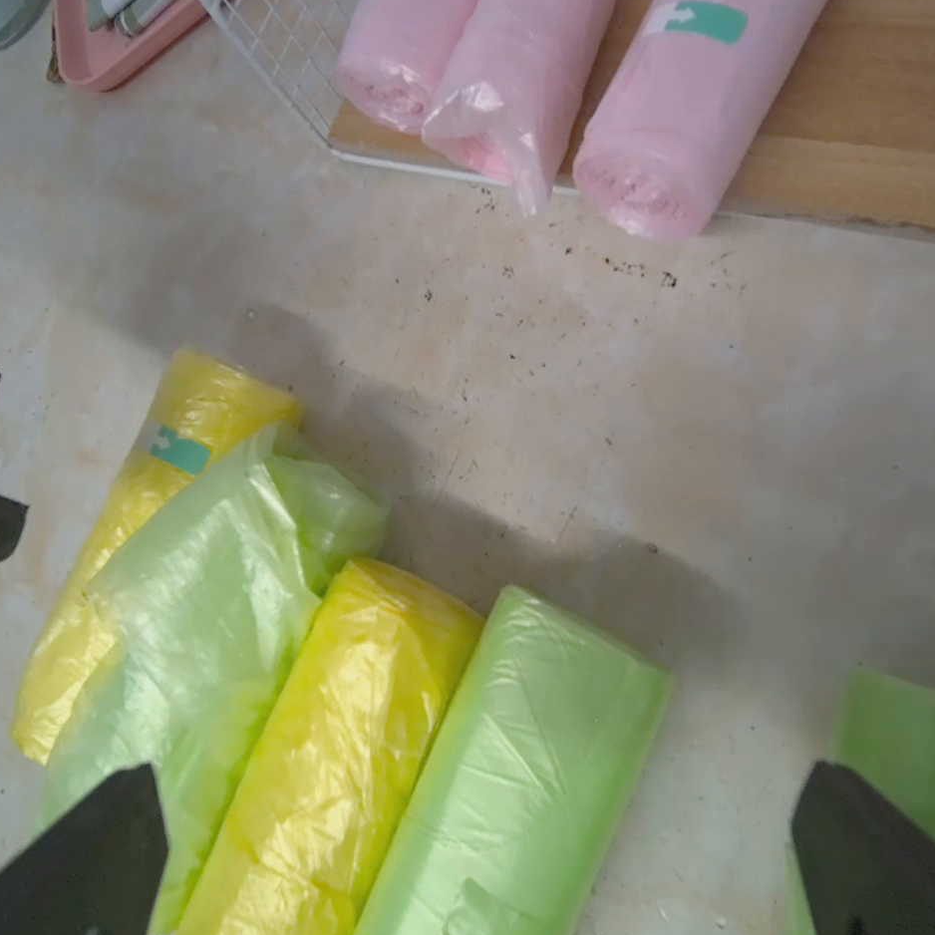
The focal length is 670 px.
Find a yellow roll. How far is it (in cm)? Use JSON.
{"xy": [294, 859], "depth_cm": 17.3}
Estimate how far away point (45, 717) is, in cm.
21.9
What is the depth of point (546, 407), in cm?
23.0
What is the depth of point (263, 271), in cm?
30.4
